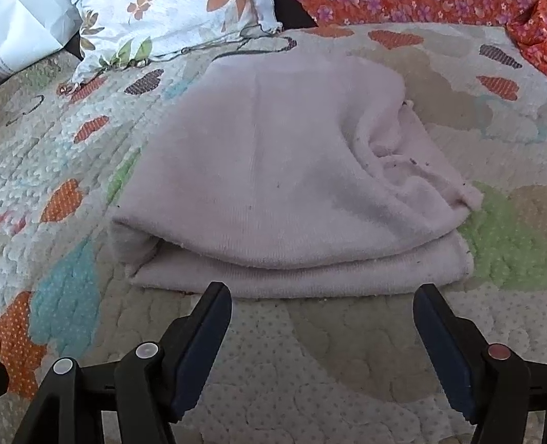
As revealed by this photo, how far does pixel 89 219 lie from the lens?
23.7 centimetres

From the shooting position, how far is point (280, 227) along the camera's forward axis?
15.9cm

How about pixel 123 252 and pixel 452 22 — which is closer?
pixel 123 252

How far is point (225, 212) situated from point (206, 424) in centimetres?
10.6

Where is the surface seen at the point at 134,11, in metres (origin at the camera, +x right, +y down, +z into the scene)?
(-0.277, -0.378, 0.450)

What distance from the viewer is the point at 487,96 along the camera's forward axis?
273 mm

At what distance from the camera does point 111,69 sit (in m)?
0.514

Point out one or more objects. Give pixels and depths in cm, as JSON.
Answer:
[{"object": "pale pink garment", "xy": [286, 178], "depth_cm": 17.2}]

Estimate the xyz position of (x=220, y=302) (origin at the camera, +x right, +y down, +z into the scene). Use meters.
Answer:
(-0.018, 0.027, 0.103)

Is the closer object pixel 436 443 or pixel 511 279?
pixel 436 443

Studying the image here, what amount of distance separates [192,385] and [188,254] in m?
0.099

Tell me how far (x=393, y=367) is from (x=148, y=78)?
50.7 cm

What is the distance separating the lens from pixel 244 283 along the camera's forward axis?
15.9cm

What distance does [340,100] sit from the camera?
18.1cm

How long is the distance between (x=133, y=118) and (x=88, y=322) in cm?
27.7

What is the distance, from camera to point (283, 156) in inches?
7.10

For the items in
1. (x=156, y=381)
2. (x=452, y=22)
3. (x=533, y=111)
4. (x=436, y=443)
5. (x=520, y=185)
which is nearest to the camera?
(x=156, y=381)

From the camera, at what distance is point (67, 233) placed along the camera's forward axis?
9.04 inches
